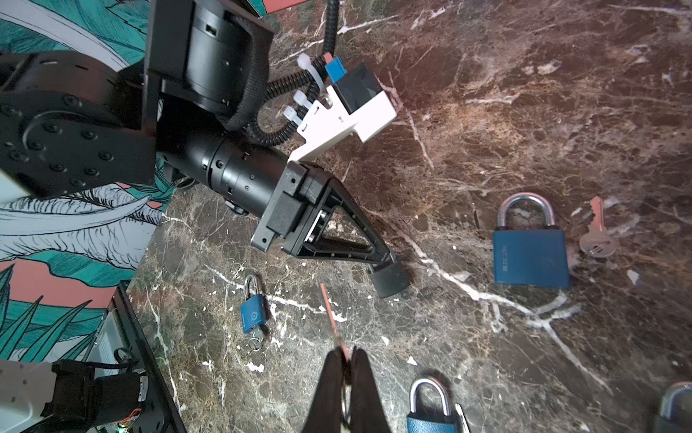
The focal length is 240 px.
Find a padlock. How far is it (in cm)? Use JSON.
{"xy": [529, 253], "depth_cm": 17.9}
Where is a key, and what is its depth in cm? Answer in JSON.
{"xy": [599, 245], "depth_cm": 16.9}
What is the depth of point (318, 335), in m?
0.27
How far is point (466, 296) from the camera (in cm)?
20.7
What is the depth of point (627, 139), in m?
0.18
